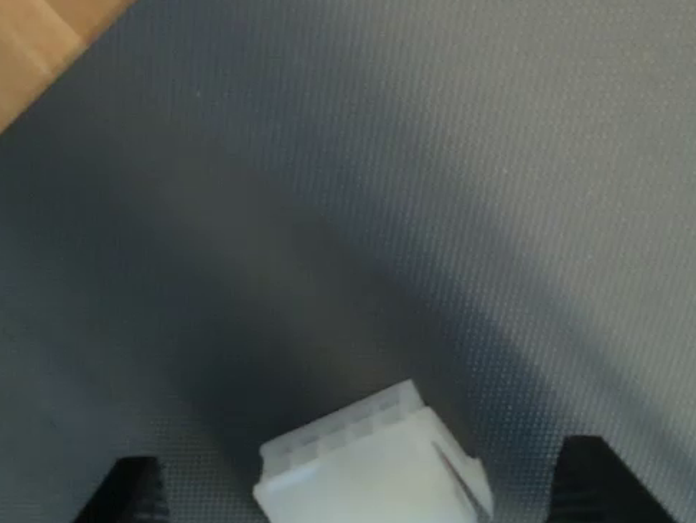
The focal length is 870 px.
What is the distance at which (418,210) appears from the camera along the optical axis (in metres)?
0.116

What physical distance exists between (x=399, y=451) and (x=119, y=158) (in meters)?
0.053

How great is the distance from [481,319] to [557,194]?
0.020 meters

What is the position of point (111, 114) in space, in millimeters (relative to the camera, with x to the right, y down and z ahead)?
(-30, -19, 112)

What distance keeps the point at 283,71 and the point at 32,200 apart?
0.124 feet

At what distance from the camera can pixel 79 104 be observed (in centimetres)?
11.1

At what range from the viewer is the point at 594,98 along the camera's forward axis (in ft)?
0.364

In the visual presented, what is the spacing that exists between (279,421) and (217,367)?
1.2 cm

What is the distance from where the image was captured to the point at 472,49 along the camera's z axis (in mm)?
109

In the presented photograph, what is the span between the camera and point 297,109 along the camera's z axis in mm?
111

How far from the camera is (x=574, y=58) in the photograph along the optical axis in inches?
4.31

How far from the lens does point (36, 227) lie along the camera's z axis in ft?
0.383

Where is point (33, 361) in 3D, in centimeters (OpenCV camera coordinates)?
(-4.5, 1.4, 12.3)

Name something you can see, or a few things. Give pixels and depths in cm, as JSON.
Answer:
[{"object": "white terminal", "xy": [373, 509], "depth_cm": 11.7}]

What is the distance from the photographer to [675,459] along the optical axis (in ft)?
0.418
